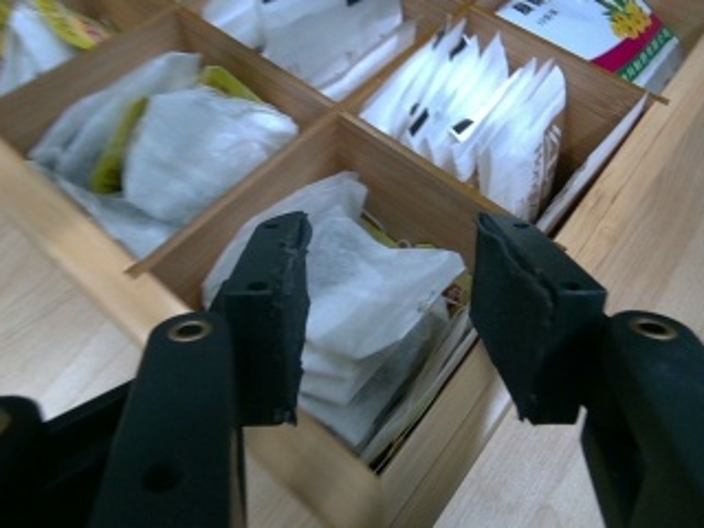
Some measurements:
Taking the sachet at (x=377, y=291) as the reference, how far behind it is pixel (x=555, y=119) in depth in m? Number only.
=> 0.029
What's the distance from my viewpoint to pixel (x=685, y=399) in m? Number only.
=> 0.054
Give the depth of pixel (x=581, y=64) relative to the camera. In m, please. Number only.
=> 0.150
